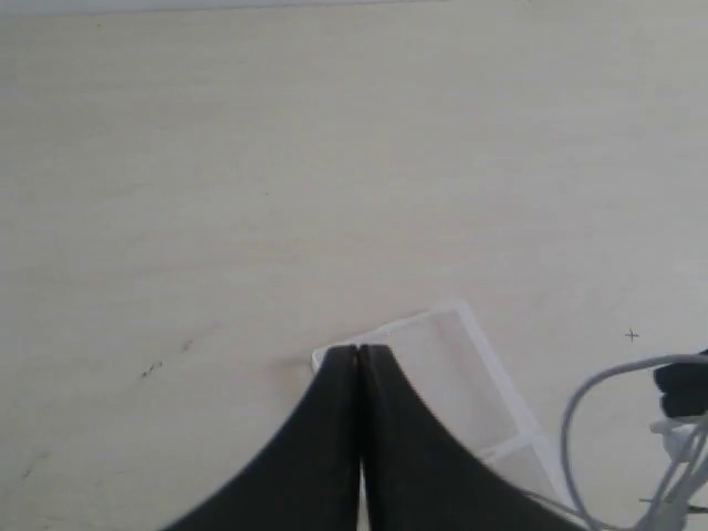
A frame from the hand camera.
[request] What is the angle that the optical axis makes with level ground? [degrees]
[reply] 59°
